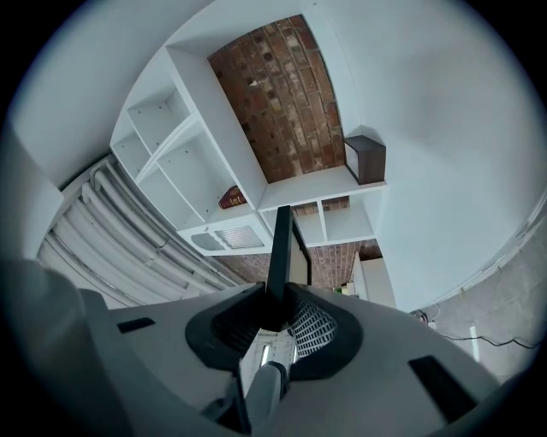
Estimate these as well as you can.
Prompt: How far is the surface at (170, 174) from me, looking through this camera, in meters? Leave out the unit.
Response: 0.480

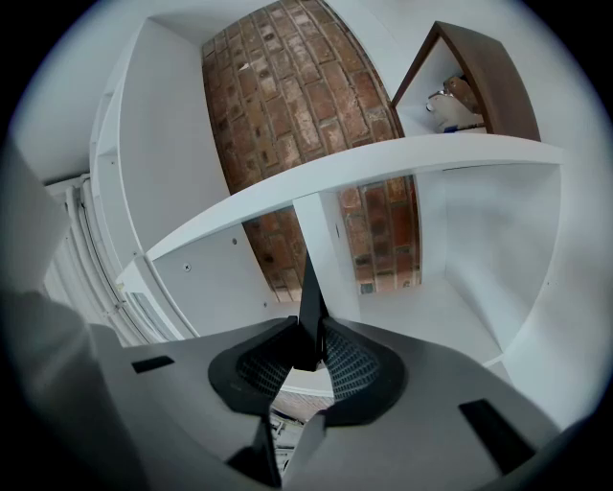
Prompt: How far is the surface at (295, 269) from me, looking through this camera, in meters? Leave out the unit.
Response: 0.451

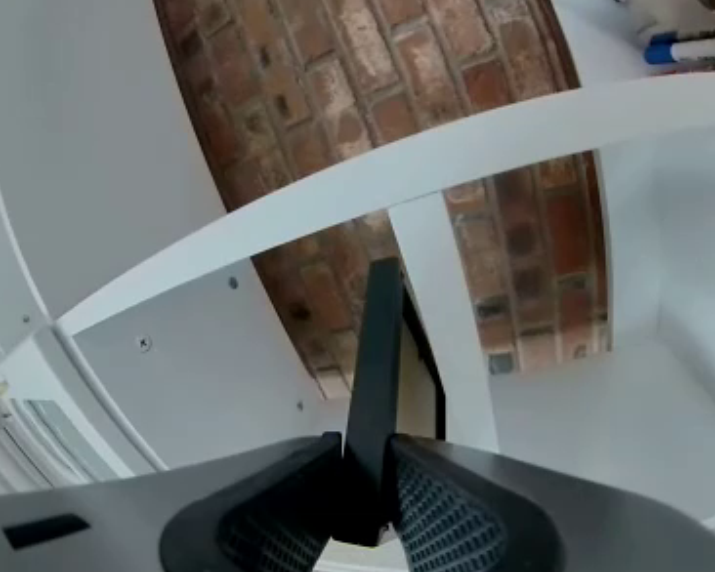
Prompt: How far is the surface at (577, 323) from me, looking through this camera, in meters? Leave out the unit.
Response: 0.364

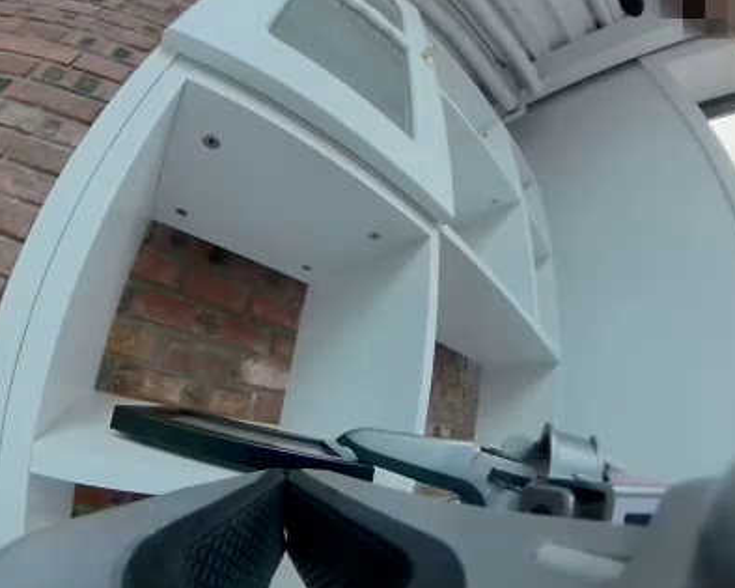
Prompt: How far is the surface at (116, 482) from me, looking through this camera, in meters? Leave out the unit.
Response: 0.071

